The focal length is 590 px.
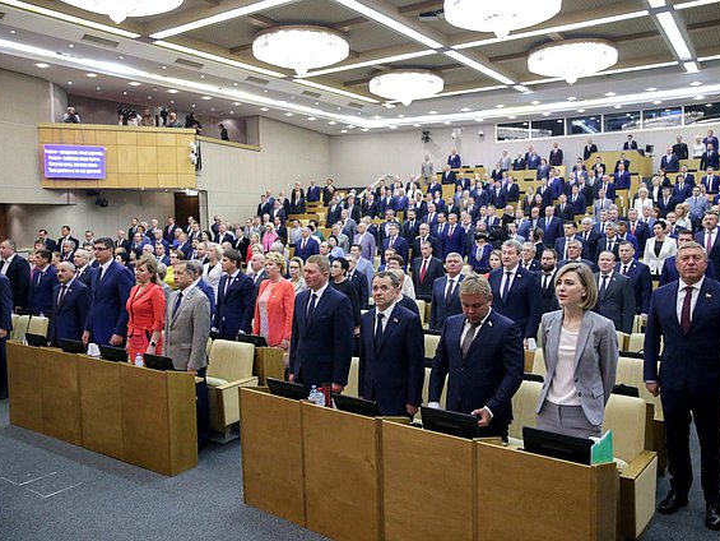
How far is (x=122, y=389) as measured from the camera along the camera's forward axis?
4286 mm

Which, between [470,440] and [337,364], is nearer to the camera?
[470,440]

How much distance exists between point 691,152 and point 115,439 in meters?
17.9

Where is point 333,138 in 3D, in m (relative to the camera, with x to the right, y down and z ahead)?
(-1.01, -4.96, 22.18)

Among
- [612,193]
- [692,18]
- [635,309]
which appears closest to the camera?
[635,309]

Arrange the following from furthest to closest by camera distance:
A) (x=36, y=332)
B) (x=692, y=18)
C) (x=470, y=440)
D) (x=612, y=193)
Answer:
(x=612, y=193), (x=692, y=18), (x=36, y=332), (x=470, y=440)

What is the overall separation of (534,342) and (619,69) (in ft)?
34.6

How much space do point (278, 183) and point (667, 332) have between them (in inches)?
667

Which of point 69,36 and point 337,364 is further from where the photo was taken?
point 69,36

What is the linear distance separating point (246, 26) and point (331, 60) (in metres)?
1.59

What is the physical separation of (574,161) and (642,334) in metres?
15.3

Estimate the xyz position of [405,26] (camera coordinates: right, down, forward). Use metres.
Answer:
(0.77, -4.07, 9.85)

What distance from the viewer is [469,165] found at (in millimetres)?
20251

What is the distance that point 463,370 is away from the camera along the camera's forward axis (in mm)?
3043

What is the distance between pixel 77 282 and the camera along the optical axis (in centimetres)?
571

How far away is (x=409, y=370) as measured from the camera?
3417mm

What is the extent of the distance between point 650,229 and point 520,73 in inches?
249

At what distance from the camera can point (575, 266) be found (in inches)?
112

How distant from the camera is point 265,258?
532 centimetres

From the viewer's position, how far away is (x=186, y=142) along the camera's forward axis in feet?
49.5

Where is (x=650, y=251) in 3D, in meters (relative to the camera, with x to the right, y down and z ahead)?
(3.81, -0.24, 7.76)

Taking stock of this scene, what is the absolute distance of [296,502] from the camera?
10.8ft
